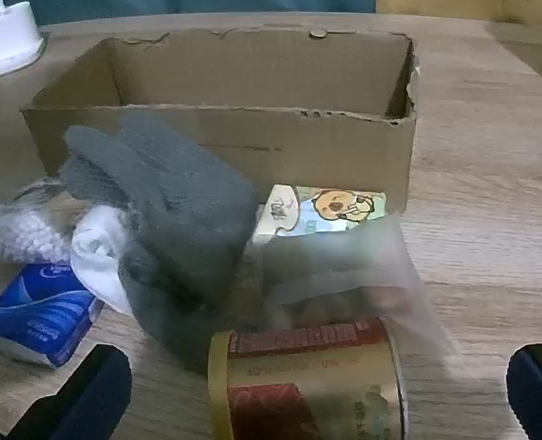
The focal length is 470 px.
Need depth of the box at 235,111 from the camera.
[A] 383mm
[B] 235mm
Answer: B
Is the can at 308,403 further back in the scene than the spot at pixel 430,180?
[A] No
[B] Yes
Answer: A
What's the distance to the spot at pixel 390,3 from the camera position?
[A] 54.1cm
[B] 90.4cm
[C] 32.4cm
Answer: A
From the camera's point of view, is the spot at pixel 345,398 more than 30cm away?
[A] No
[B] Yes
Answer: A
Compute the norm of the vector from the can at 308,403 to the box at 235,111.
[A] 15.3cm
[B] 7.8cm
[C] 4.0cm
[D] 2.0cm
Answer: A
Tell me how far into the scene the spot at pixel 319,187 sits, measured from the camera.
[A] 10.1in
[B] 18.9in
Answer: A
